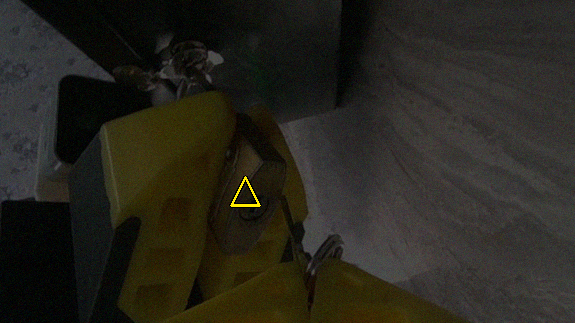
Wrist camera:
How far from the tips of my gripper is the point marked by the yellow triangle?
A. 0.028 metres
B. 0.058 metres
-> A
